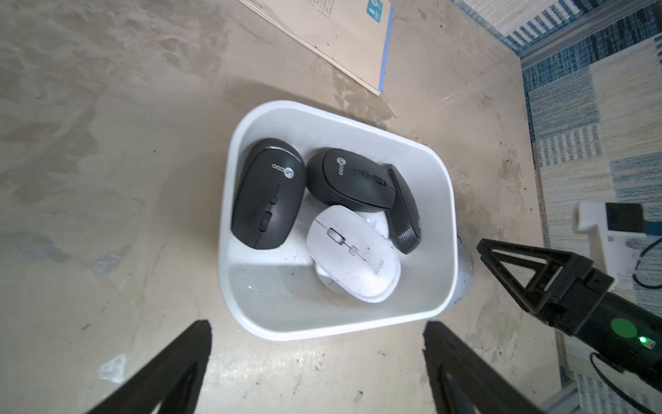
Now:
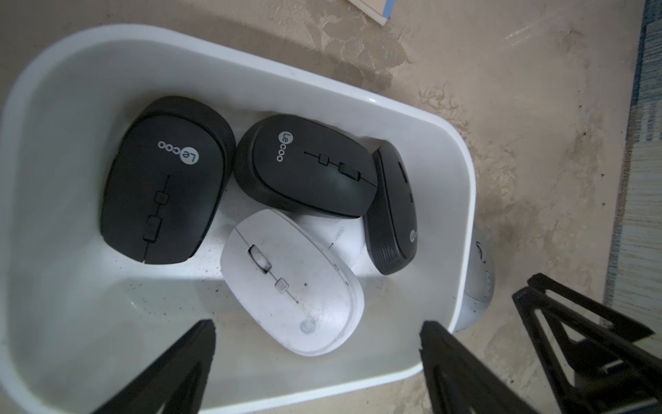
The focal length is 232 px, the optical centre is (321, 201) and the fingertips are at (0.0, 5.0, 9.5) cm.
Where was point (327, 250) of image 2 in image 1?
[375, 229]
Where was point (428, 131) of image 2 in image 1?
[420, 154]
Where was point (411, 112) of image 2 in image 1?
[411, 144]
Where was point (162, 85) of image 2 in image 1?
[273, 132]
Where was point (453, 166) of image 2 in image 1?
[437, 175]
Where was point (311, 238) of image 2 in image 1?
[364, 221]
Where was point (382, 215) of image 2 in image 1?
[400, 209]
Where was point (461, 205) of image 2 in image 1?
[445, 200]
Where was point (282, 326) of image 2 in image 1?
[355, 279]
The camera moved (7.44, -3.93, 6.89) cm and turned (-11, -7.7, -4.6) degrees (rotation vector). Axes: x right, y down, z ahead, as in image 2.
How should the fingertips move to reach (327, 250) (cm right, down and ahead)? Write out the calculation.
In image 1: (375, 229)
Lens distortion: small
Corrected for the turn = (375, 229) rotated by (11, 7.7, 4.6) degrees = (408, 190)
Parallax in x = 408 − 327 = 81 px
Pixels from centre = 408 − 321 = 87 px
Depth = (focal length × move right − pixels from centre × move ahead) ÷ parallax = (232 × 7.44 − 87 × 6.89) ÷ 81 = (1726.08 − 599.43) ÷ 81 = 1126.65 ÷ 81 = 13.9 cm
Right of the camera ≈ 0.4 cm
Down from the camera ≈ 2.8 cm
Offset = (right, down, depth) − fingertips = (0.4, 2.8, 13.9) − (0.0, 5.0, 9.5) = (0.4, -2.2, 4.4) cm
Between the fingers? no
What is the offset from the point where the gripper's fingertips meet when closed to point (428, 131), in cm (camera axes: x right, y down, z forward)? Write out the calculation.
In image 1: (420, 154)
Lens distortion: small
Corrected for the turn = (420, 154) rotated by (11, 7.7, 4.6) degrees = (473, 110)
Parallax in x = 473 − 428 = 45 px
Pixels from centre = 473 − 321 = 152 px
Depth = (focal length × move right − pixels from centre × move ahead) ÷ parallax = (232 × 7.44 − 152 × 6.89) ÷ 45 = (1726.08 − 1047.28) ÷ 45 = 678.8 ÷ 45 = 15.1 cm
Right of the camera ≈ 7.0 cm
Down from the camera ≈ -4.3 cm
Offset = (right, down, depth) − fingertips = (7.0, -4.3, 15.1) − (0.0, 5.0, 9.5) = (7.0, -9.3, 5.6) cm
Between the fingers? no
